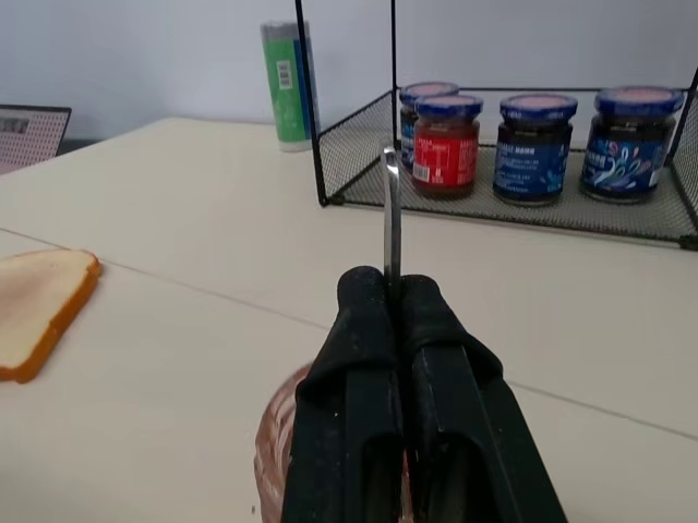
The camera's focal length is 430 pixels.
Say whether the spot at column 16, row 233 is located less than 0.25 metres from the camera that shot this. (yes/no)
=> No
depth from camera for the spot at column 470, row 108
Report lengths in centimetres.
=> Somewhere near 34.5 centimetres.
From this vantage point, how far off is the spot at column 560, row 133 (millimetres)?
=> The depth is 324 millimetres.
